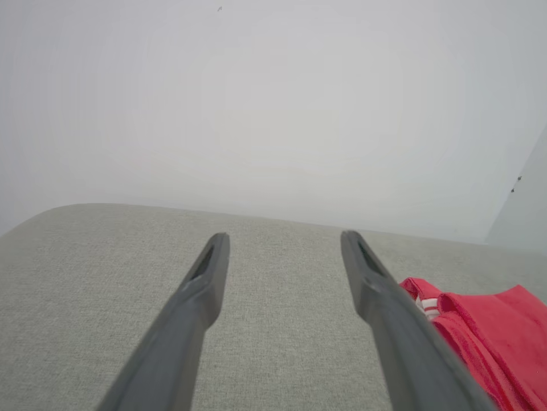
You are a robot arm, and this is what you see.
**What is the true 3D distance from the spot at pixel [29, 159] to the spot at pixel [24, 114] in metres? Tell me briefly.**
Roughly 0.091 metres in a straight line.

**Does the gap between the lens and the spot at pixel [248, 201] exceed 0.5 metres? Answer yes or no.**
Yes

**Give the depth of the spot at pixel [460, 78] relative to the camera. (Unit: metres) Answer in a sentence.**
It's 0.568 metres away.

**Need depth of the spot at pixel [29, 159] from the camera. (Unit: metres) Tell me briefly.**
0.572 metres, roughly.

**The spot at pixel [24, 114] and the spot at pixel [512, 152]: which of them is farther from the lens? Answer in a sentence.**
The spot at pixel [512, 152] lies farther out.

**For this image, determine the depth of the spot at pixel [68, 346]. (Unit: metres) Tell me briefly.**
0.240 metres, roughly.

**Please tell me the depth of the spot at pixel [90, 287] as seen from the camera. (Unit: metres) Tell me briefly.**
0.304 metres.

